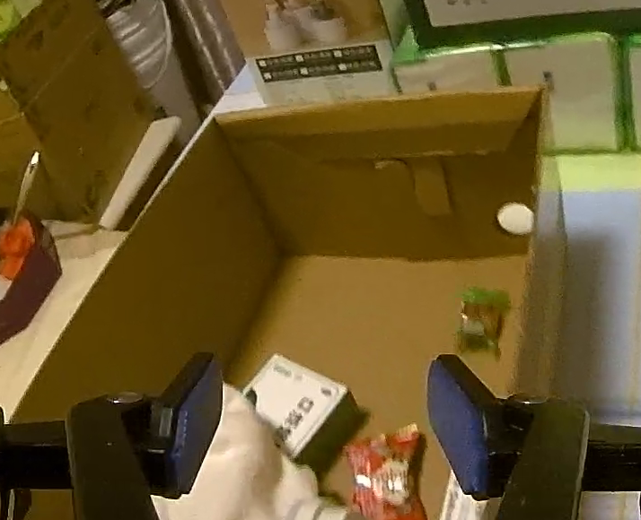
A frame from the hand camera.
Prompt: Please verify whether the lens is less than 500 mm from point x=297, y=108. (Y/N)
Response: Y

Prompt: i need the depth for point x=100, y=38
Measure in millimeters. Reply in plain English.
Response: The distance between the lens and point x=100, y=38 is 1343 mm.

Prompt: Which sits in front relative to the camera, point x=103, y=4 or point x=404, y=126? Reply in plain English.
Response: Checking point x=103, y=4 against point x=404, y=126, the one with less depth is point x=404, y=126.

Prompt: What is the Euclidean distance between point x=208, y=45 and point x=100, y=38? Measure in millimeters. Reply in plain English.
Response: The Euclidean distance from point x=208, y=45 to point x=100, y=38 measures 402 mm.

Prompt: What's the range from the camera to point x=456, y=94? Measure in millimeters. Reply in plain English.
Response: The camera is separated from point x=456, y=94 by 351 mm.

